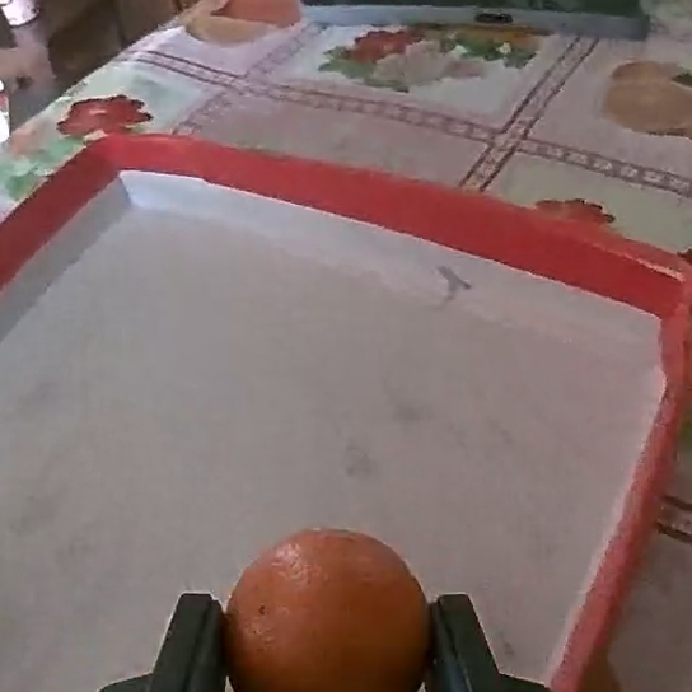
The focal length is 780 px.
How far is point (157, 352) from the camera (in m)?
0.22
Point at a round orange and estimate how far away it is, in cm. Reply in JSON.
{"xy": [328, 653], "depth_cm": 10.4}
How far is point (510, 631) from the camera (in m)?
0.15
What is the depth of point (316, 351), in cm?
21.1
